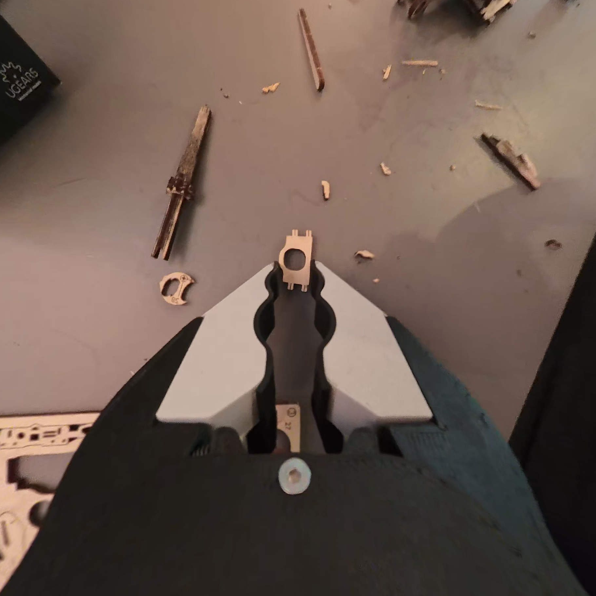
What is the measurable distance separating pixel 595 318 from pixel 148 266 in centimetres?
30.5

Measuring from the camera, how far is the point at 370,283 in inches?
6.54

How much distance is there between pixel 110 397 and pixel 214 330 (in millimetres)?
94

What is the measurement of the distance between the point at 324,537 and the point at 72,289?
0.160 meters

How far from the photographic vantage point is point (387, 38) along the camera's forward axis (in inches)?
6.89

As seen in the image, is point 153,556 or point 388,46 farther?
point 388,46

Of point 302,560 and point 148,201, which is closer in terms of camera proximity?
point 302,560

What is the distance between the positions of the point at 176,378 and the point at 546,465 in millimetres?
249

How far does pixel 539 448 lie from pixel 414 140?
225 mm

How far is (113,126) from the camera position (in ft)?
0.472

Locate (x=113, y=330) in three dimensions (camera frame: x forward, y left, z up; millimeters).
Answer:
(140, 98, -17)

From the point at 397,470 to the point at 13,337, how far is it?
0.592 ft

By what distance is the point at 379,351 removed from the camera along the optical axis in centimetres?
8.1

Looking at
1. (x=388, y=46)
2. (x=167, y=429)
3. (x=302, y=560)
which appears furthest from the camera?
(x=388, y=46)

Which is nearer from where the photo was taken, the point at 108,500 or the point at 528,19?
the point at 108,500

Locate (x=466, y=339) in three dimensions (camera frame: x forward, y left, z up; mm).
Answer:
(175, -111, -27)

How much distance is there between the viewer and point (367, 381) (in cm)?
7.2

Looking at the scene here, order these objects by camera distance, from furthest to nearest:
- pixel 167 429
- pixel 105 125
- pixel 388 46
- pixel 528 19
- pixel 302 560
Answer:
pixel 528 19 > pixel 388 46 > pixel 105 125 > pixel 167 429 > pixel 302 560

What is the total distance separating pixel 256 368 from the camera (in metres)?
0.076

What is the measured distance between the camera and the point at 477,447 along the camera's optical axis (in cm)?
5.8

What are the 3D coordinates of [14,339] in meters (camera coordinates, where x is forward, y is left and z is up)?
(0.131, 0.141, -0.020)

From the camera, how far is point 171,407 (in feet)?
0.214

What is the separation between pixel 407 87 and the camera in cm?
17.6
